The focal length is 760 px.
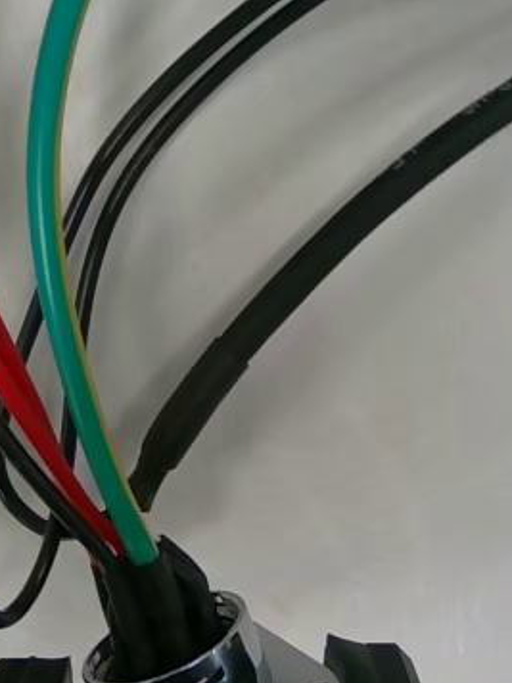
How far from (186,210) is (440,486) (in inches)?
2.73

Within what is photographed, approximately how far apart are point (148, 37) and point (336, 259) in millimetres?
38

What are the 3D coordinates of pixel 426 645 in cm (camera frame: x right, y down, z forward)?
(3.4, 6.1, 15.2)

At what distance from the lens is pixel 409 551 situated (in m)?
0.139

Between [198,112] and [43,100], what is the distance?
0.028 m

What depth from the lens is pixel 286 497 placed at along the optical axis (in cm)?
12.6

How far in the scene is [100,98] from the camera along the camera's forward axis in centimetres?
9.1

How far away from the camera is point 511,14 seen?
0.332 feet

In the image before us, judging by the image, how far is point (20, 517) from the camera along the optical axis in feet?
0.357

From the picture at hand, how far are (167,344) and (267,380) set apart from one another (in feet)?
0.057

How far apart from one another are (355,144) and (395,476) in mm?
58

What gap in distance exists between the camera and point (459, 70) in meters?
0.102

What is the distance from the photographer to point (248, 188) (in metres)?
0.101

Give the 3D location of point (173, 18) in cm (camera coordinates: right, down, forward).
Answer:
(-1.0, -3.9, 8.9)

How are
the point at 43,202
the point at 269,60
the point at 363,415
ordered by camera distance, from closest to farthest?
1. the point at 43,202
2. the point at 269,60
3. the point at 363,415

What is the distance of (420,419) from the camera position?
12.7 cm

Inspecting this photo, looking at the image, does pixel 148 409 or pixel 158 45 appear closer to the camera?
pixel 158 45

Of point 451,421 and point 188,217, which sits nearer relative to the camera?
point 188,217

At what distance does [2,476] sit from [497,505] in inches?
3.48

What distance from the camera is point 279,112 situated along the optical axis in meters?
0.098

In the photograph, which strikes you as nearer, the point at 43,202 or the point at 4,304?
the point at 43,202

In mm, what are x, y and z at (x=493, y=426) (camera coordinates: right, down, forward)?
(41, 15, 132)

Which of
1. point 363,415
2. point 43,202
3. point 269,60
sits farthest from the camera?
point 363,415
